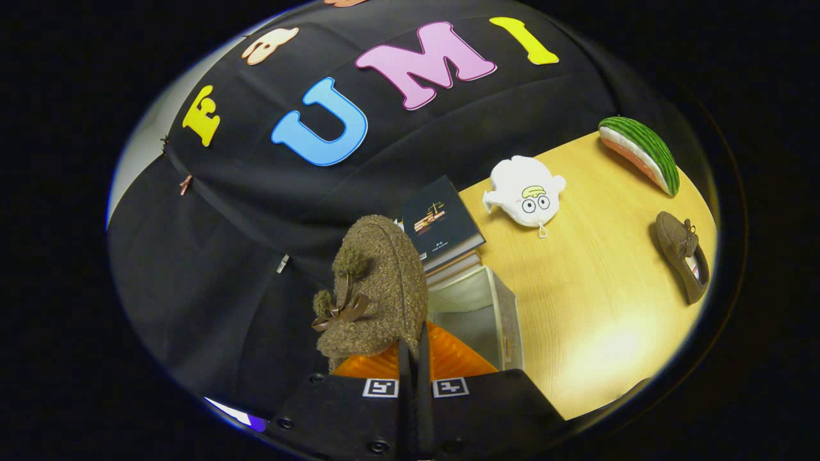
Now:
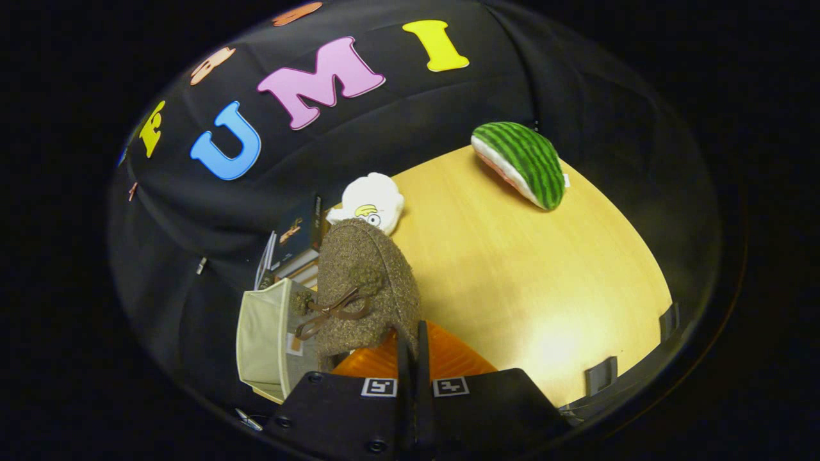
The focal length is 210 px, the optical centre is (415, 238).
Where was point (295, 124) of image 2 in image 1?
[409, 104]
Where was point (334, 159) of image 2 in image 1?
[454, 144]
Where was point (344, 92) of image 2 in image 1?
[460, 75]
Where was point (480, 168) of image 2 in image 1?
[610, 158]
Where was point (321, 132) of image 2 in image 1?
[438, 115]
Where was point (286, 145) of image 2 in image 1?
[395, 127]
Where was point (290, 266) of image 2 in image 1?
[444, 256]
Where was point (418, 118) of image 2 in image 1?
[532, 106]
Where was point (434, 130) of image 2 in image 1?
[546, 119]
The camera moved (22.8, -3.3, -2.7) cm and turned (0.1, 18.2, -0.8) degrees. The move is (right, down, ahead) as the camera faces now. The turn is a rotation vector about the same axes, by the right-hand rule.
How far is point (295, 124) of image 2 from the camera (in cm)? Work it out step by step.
Match in image 1: (409, 104)
Lens distortion: too large to triangulate
Estimated depth ≈ 52.0 cm
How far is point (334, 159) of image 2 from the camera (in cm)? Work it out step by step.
Match in image 1: (454, 144)
Lens distortion: too large to triangulate
Estimated depth ≈ 67.7 cm
